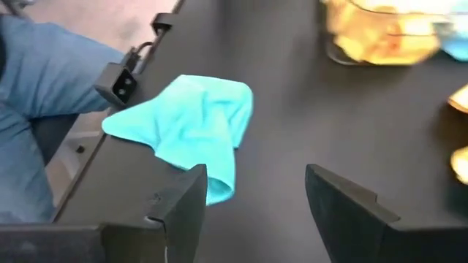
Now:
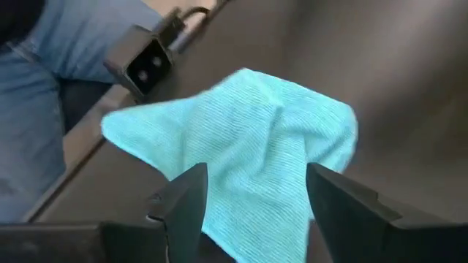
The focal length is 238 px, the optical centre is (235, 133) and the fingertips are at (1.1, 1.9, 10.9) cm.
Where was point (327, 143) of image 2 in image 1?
[236, 106]
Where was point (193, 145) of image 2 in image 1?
[162, 122]
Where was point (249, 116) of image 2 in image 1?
[189, 100]
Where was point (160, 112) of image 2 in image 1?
[138, 110]
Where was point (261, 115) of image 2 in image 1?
[196, 98]
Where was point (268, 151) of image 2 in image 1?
[203, 116]
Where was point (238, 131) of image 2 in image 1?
[184, 108]
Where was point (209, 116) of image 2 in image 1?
[167, 105]
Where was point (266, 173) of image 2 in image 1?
[204, 127]
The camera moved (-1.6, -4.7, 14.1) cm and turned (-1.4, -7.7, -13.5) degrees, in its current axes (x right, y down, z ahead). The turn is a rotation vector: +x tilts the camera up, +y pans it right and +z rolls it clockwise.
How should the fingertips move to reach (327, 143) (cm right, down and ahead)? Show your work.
Same point in image 1: (236, 106)
Lens distortion: small
Without the rotation = (236, 106) rotated by (1.4, 7.7, 13.5) degrees = (275, 105)
Disparity in x = 275 - 327 = -52 px
Pixels from centre = 275 - 235 = 40 px
Depth = (focal length * move right - pixels from centre * move ahead) / disparity = (238 * (-1.6) - 40 * 14.1) / (-52) = (-380.8 - 564) / (-52) = -944.8 / (-52) = 18.2 cm
Right of the camera = (x - centre x) * depth / focal length = (327 - 235) * 18.2 / 238 = 7.0 cm
Down from the camera = (y - centre y) * depth / focal length = (143 - 133) * 18.2 / 238 = 0.8 cm
From the fingertips = (right, down, depth) - fingertips = (7.0, 0.8, 18.2) - (1.1, 1.9, 10.9) = (5.9, -1.1, 7.3) cm
Would closing now pinch that exact spot? no
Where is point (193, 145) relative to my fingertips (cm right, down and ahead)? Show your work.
Same point in image 1: (162, 122)
Lens distortion: small
Without the rotation = (162, 122) rotated by (1.4, 7.7, 13.5) degrees = (200, 104)
Disparity in y = 104 - 145 = -41 px
Pixels from centre = 104 - 133 = -29 px
Depth = (focal length * move down - pixels from centre * move ahead) / disparity = (238 * (-4.7) - (-29) * 14.1) / (-41) = (-1118.6 - (-408.9)) / (-41) = -709.7 / (-41) = 17.3 cm
Right of the camera = (x - centre x) * depth / focal length = (193 - 235) * 17.3 / 238 = -3.1 cm
Down from the camera = (y - centre y) * depth / focal length = (145 - 133) * 17.3 / 238 = 0.9 cm
From the fingertips = (right, down, depth) - fingertips = (-3.1, 0.9, 17.3) - (1.1, 1.9, 10.9) = (-4.2, -1.0, 6.4) cm
Would closing now pinch that exact spot? no
